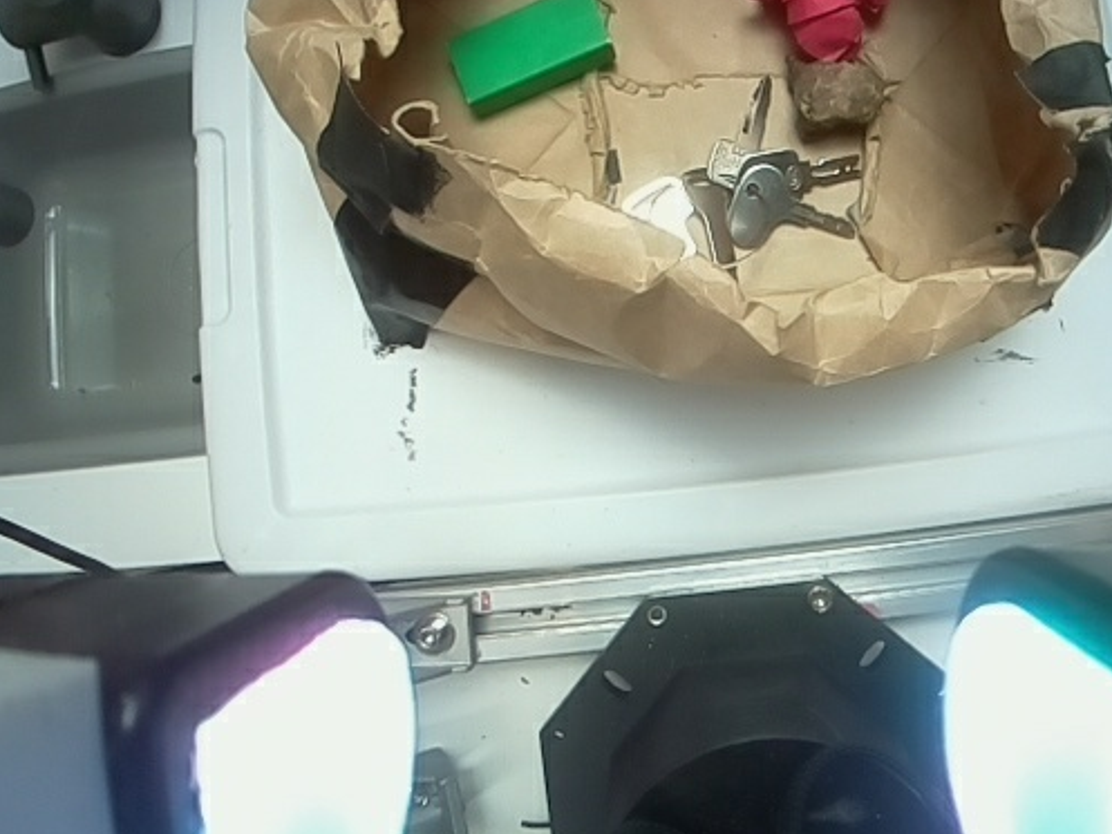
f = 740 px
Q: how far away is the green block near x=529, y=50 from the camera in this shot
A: 28.8 cm.
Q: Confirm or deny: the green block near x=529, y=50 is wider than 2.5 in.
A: No.
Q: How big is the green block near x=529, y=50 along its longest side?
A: 6.1 cm.
